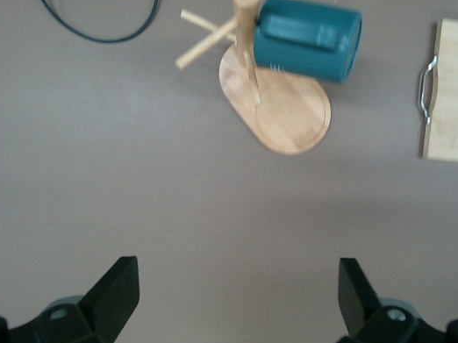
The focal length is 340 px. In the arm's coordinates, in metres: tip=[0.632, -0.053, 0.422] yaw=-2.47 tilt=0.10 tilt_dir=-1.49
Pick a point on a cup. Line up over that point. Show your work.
Cup: at (312, 37)
Spot straight below the gripper: (241, 183)
Gap right in the image ≈ 0.071 m
Gap up in the image ≈ 0.165 m
Image right, in the arm's axes = (cos(yaw), sin(yaw)) = (cos(-2.47), sin(-2.47)) = (-0.783, -0.622)
Image up, in the arm's axes = (-sin(yaw), cos(yaw)) = (0.622, -0.783)
Move = gap right × image right + gap up × image up = 0.071 × (-0.783, -0.622) + 0.165 × (0.622, -0.783) = (0.047, -0.173) m
Target = tip + move = (0.632, -0.053) + (0.047, -0.173) = (0.679, -0.226) m
Distance to move = √(0.047² + (-0.173)²) = 0.179 m
Lined up before moving (within 0.02 m)? 0.179 ≥ 0.02, so no
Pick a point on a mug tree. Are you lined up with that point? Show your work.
Mug tree: at (279, 106)
Spot straight below the gripper: (241, 183)
Gap right in the image ≈ 0.066 m
Gap up in the image ≈ 0.130 m
Image right, in the arm's axes = (cos(yaw), sin(yaw)) = (cos(-2.47), sin(-2.47)) = (-0.783, -0.622)
Image up, in the arm's axes = (-sin(yaw), cos(yaw)) = (0.622, -0.783)
Move = gap right × image right + gap up × image up = 0.066 × (-0.783, -0.622) + 0.130 × (0.622, -0.783) = (0.029, -0.143) m
Target = tip + move = (0.632, -0.053) + (0.029, -0.143) = (0.661, -0.196) m
Distance to move = √(0.029² + (-0.143)²) = 0.146 m
Lined up (within 0.02 m)? 0.146 ≥ 0.02, so no
